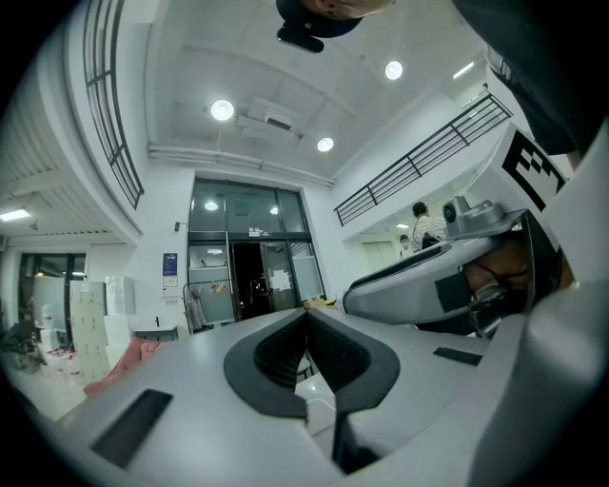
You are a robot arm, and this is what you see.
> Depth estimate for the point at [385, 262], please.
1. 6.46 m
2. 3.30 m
1
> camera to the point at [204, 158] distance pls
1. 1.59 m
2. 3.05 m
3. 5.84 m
2
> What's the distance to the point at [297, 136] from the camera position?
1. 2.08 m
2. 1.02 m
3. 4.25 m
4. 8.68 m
3
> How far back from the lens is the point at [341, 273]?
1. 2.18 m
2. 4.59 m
2
